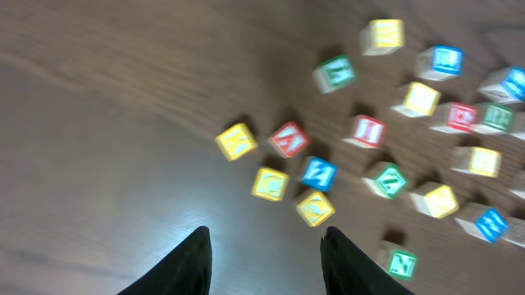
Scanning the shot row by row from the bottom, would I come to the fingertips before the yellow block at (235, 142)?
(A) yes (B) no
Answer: (A)
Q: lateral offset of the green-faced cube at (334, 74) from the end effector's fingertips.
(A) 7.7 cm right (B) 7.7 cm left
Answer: (A)
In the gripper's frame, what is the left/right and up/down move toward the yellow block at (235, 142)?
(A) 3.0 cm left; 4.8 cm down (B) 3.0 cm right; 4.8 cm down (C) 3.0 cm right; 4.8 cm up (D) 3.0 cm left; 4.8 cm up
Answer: (A)
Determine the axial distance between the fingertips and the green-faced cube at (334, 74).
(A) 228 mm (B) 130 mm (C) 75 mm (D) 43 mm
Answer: (A)
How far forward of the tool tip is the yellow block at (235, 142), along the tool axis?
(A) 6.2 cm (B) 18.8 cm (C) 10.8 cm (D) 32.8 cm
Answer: (B)
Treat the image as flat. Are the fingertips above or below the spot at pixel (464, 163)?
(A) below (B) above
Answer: (A)
